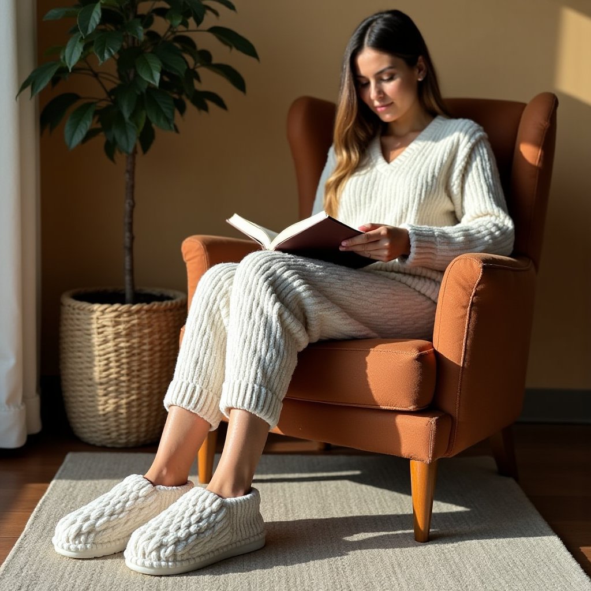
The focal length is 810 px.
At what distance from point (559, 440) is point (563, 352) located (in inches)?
12.6

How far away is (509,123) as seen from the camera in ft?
6.97

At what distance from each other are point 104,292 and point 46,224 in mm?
339

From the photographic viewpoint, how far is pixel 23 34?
211 cm

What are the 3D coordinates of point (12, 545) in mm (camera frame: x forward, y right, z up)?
(1568, -545, -482)

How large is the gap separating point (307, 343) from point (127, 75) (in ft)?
3.16

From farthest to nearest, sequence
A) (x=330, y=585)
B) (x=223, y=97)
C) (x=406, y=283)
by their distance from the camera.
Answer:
(x=223, y=97) > (x=406, y=283) > (x=330, y=585)

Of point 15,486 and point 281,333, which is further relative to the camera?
point 15,486

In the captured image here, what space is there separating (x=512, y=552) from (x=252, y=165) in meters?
1.46

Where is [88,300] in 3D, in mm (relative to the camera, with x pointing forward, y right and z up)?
(2350, -599, -16)

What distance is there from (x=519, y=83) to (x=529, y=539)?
1.45 meters

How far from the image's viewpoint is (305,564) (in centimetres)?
151

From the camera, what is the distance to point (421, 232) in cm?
172

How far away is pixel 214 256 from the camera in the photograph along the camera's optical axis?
75.6 inches

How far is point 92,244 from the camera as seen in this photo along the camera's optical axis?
2584 millimetres

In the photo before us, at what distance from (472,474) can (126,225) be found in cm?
115

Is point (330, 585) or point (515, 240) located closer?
point (330, 585)

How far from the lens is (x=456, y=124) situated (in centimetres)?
198

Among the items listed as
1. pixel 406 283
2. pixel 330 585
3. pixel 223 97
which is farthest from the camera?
pixel 223 97

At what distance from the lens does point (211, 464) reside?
75.4 inches

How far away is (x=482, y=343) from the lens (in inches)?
64.3

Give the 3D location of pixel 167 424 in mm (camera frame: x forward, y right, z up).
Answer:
(1584, -249, -251)

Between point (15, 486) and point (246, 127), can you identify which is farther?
point (246, 127)
